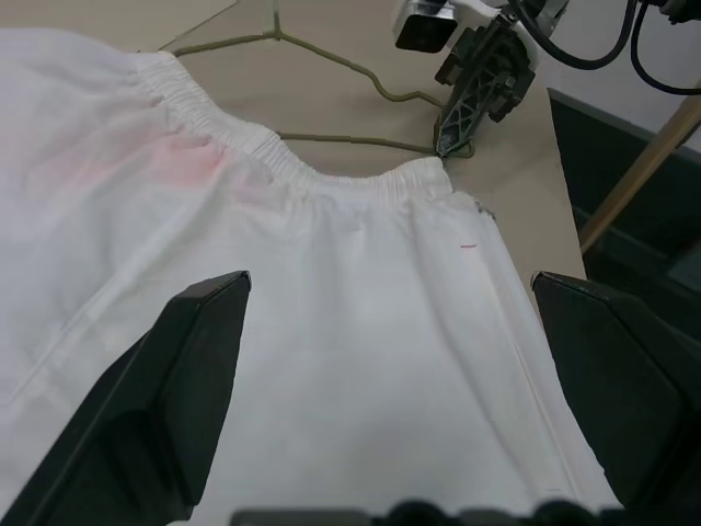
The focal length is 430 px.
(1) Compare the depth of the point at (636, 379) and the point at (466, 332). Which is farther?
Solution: The point at (466, 332) is the farther one.
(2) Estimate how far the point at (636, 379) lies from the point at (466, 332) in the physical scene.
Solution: roughly 15.8cm
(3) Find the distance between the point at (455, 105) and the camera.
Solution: 32.6cm.
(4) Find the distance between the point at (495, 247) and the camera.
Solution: About 26.8cm from the camera.
